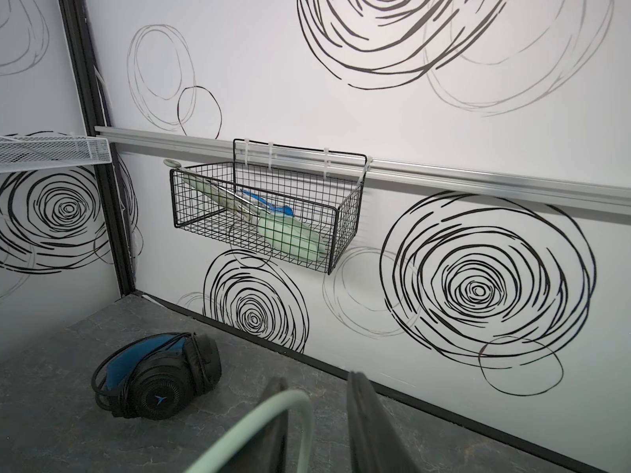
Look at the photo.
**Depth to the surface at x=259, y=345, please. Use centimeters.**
65.9 centimeters

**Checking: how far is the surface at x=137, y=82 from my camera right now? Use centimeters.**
60.6 centimeters

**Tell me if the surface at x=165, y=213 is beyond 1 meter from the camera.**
nope

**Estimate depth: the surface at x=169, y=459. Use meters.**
0.408 meters

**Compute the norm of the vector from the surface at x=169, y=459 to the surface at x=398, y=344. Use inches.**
17.1 inches

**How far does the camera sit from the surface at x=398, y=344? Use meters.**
0.547 meters

